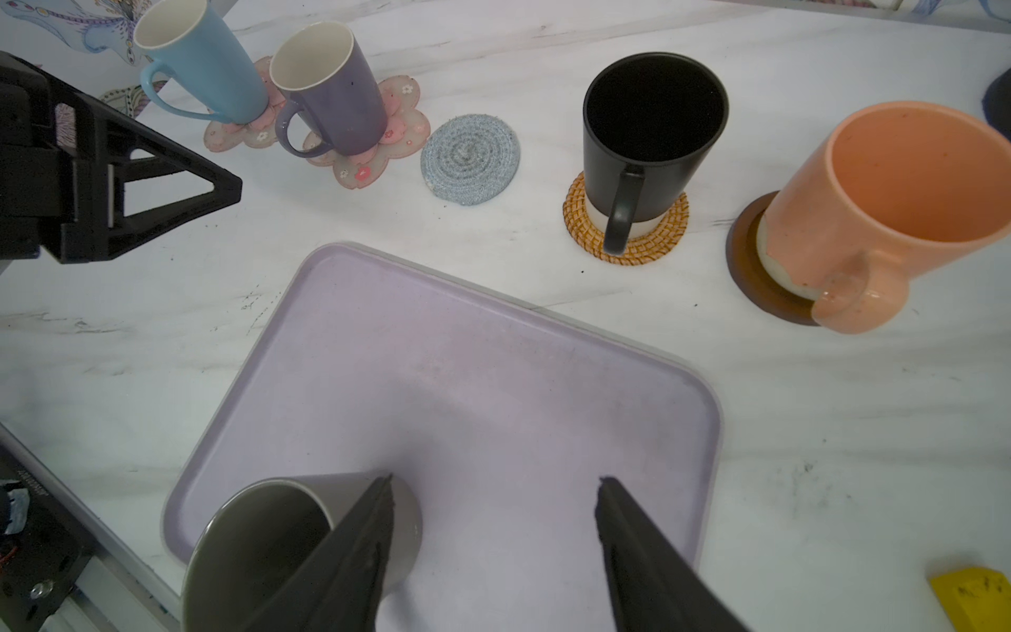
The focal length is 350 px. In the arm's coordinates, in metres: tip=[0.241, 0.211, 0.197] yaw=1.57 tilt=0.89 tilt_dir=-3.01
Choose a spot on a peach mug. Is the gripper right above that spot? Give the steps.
Peach mug: pixel (896, 198)
Spot straight below the gripper: (535, 482)
Gap right in the image ≈ 0.255 m
Gap up in the image ≈ 0.166 m
Image right, in the arm's axes = (cos(yaw), sin(yaw)) = (cos(1.57), sin(1.57)) = (0.001, 1.000)
Image up, in the arm's axes = (-sin(yaw), cos(yaw)) = (-1.000, 0.001)
Move = gap right × image right + gap up × image up = 0.255 × (0.001, 1.000) + 0.166 × (-1.000, 0.001) = (-0.166, 0.255) m
Target = tip + move = (0.241, 0.211) + (-0.166, 0.255) = (0.075, 0.466) m
Distance to move = √((-0.166)² + 0.255²) = 0.304 m
Lined up (within 0.02 m)? 0.304 ≥ 0.02, so no
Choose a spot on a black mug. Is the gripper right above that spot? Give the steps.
Black mug: pixel (654, 104)
Spot straight below the gripper: (535, 482)
Gap right in the image ≈ 0.105 m
Gap up in the image ≈ 0.244 m
Image right, in the arm's axes = (cos(yaw), sin(yaw)) = (cos(1.57), sin(1.57)) = (0.001, 1.000)
Image up, in the arm's axes = (-sin(yaw), cos(yaw)) = (-1.000, 0.001)
Move = gap right × image right + gap up × image up = 0.105 × (0.001, 1.000) + 0.244 × (-1.000, 0.001) = (-0.244, 0.105) m
Target = tip + move = (0.241, 0.211) + (-0.244, 0.105) = (-0.003, 0.316) m
Distance to move = √((-0.244)² + 0.105²) = 0.266 m
Lined up (within 0.02 m)? 0.266 ≥ 0.02, so no
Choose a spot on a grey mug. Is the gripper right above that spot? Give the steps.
Grey mug: pixel (338, 97)
Spot straight below the gripper: (535, 482)
Gap right in the image ≈ -0.169 m
Gap up in the image ≈ 0.310 m
Image right, in the arm's axes = (cos(yaw), sin(yaw)) = (cos(1.57), sin(1.57)) = (0.001, 1.000)
Image up, in the arm's axes = (-sin(yaw), cos(yaw)) = (-1.000, 0.001)
Move = gap right × image right + gap up × image up = -0.169 × (0.001, 1.000) + 0.310 × (-1.000, 0.001) = (-0.310, -0.169) m
Target = tip + move = (0.241, 0.211) + (-0.310, -0.169) = (-0.069, 0.042) m
Distance to move = √((-0.310)² + (-0.169)²) = 0.353 m
Lined up (within 0.02 m)? 0.353 ≥ 0.02, so no
